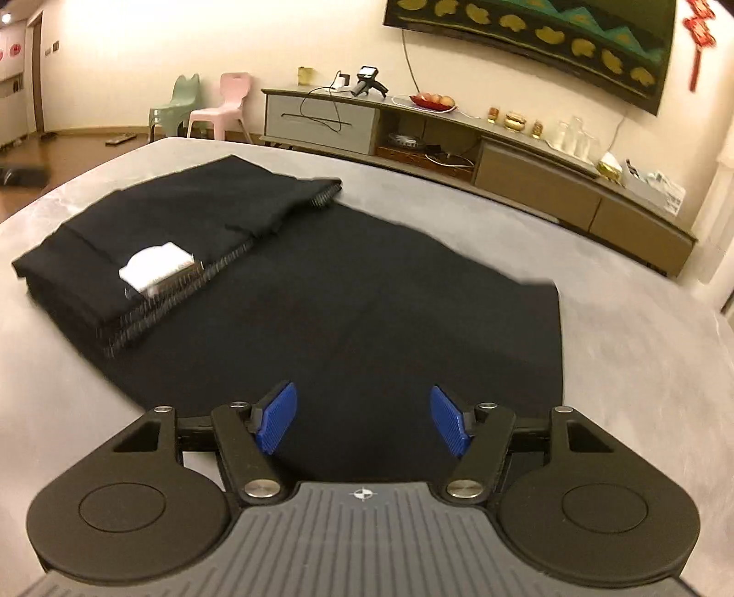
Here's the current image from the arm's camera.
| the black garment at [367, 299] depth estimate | 26 cm |
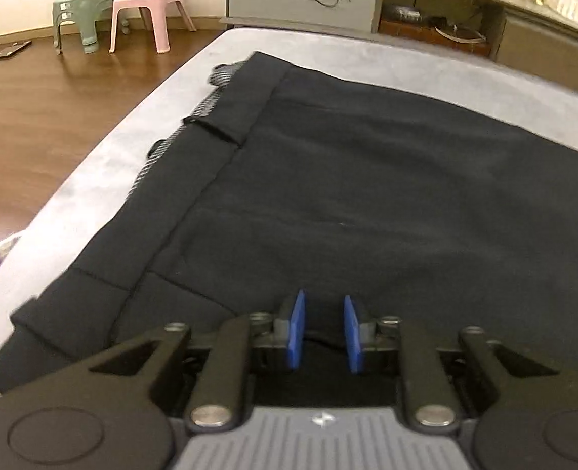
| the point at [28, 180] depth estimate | 91 cm |
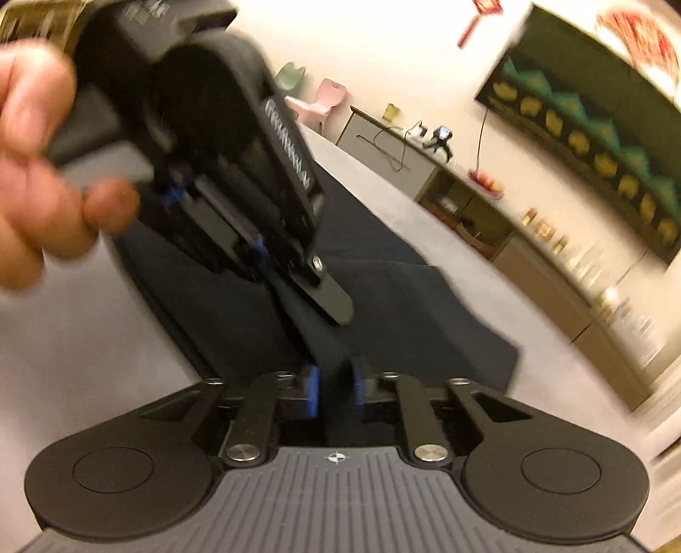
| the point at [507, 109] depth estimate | 130 cm |
